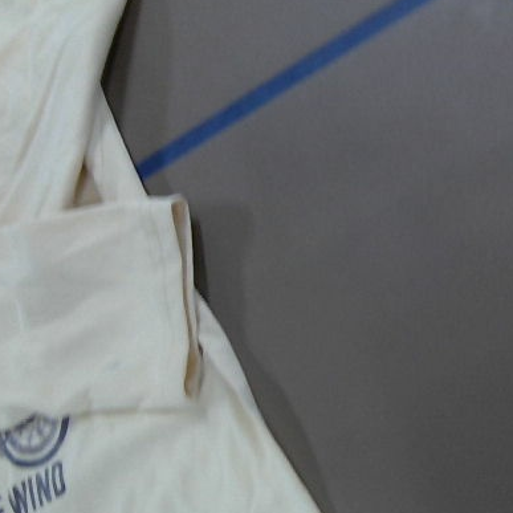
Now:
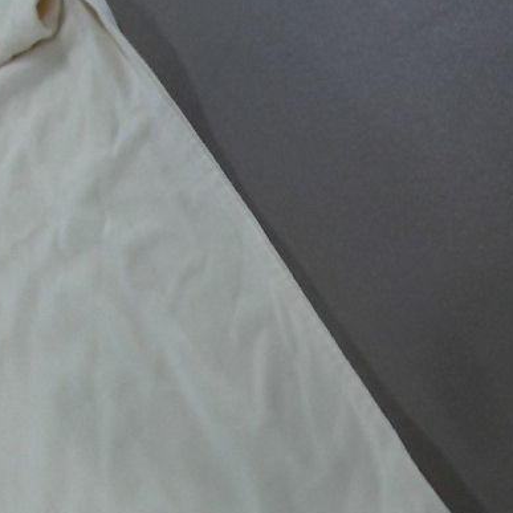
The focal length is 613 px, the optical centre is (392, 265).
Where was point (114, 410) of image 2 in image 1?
out of view
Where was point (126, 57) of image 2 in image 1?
[260, 429]
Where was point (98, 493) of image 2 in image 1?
out of view
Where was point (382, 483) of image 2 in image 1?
out of view
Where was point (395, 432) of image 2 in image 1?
out of view
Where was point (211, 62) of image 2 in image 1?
[333, 452]
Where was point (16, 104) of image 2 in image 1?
[164, 447]
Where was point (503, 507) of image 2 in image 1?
out of view
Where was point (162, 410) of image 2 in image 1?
out of view
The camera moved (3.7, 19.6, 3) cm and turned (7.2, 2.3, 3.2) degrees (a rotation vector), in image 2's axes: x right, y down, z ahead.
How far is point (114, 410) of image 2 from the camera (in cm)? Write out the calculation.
Same point in image 1: out of view, so can't triangulate
Estimated depth ~ 21.5 cm
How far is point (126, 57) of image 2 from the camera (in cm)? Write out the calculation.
Same point in image 1: (260, 429)
Lens distortion: small
Corrected for the turn = (260, 429) rotated by (-7.2, -2.3, -3.2) degrees = (240, 525)
Disparity in y = 525 - 57 = 468 px
Pixels from centre = 525 - 265 = 260 px
Depth = (focal length * move down - pixels from centre * move ahead) / disparity = (613 * 19.6 - 260 * 3) / 468 = (12014.8 - 780) / 468 = 11234.8 / 468 = 24.0 cm
